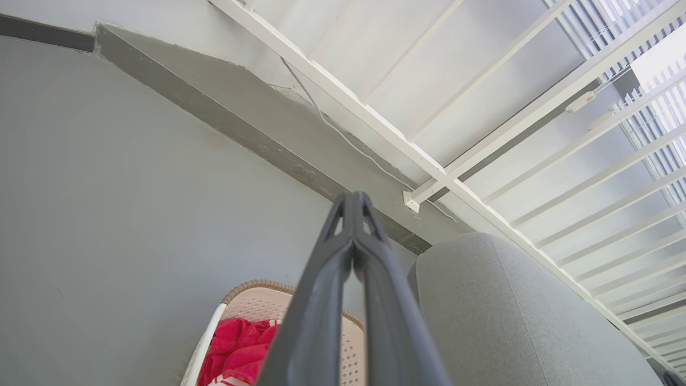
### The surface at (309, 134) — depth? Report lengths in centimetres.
Approximately 85.4 cm

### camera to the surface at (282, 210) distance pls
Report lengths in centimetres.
Approximately 70.1 cm

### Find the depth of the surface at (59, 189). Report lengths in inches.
Approximately 16.3 in

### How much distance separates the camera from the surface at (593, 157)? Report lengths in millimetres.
Approximately 896 mm

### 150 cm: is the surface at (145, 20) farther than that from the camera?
No

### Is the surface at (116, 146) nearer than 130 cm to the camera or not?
Yes

